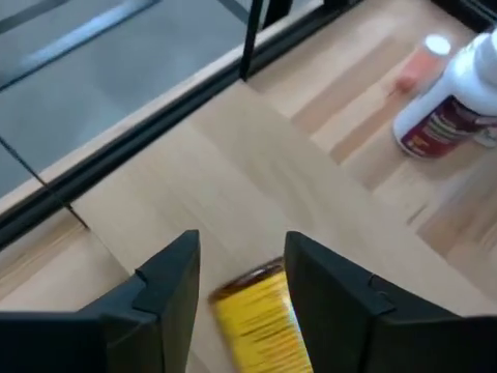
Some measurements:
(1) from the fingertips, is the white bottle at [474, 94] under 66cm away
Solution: Yes.
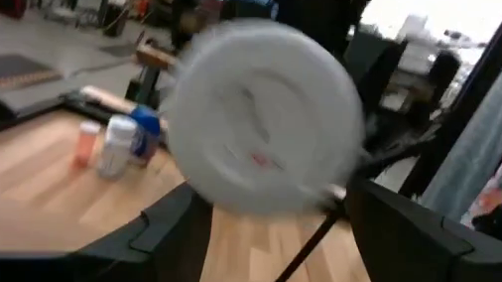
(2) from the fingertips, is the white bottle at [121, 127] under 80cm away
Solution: Yes.
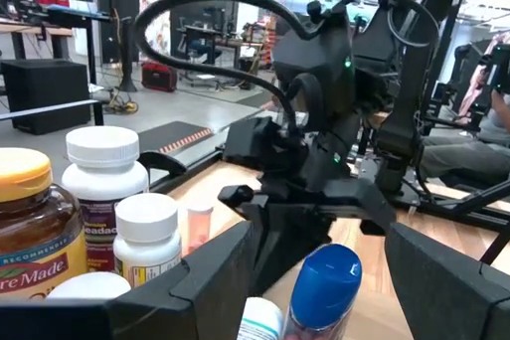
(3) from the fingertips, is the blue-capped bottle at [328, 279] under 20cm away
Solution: Yes.
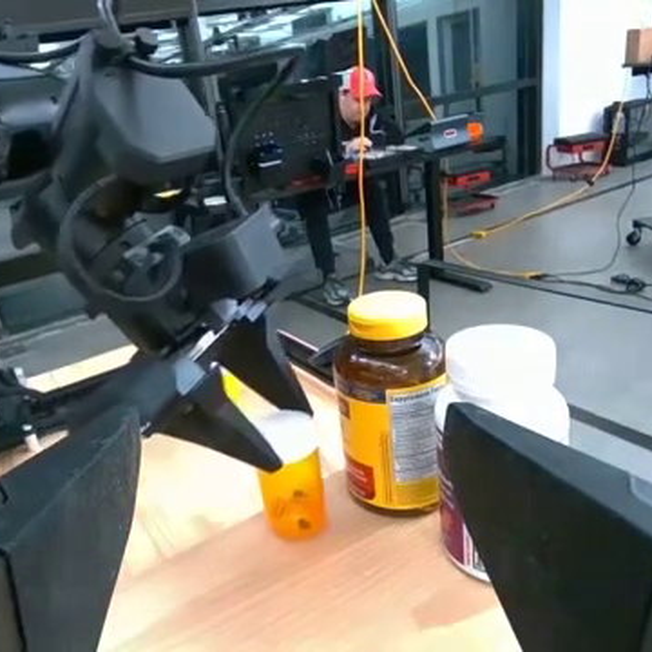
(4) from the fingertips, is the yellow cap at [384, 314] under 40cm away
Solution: Yes.
